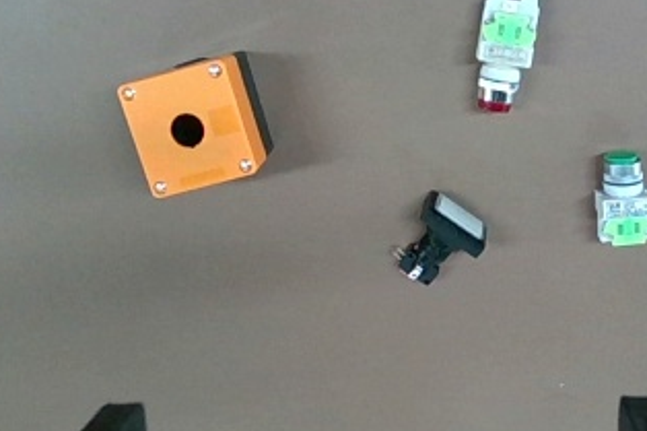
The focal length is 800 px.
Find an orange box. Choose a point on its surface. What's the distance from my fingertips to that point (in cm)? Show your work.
Where the fingertips would meet: pixel (389, 418), depth ≈ 16.4 cm
Orange box: pixel (196, 122), depth ≈ 51.8 cm
Forward = object depth - fingertip depth = 51.8 - 16.4 = 35.4 cm
Right of the fingertips ≈ -14.7 cm
Down from the fingertips ≈ -5.8 cm
Straight-line distance = √(forward² + right² + down²) = √(35.4² + (-14.7)² + (-5.8)²) = 38.8 cm
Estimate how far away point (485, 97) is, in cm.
55.1
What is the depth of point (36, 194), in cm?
58.1
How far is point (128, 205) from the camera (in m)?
0.584
